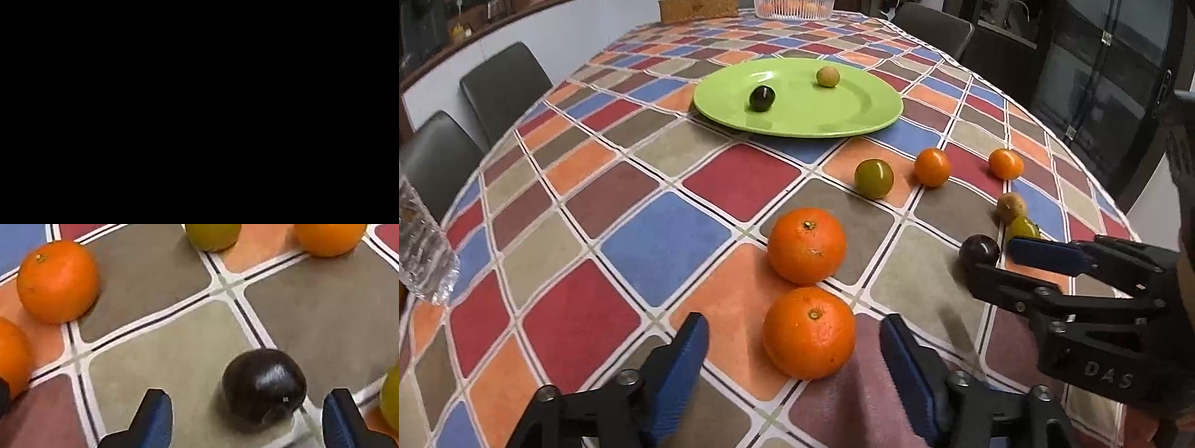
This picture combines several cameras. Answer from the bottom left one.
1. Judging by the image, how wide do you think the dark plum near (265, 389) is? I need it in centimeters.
2.8 cm.
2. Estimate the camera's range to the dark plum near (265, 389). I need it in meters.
0.128 m.
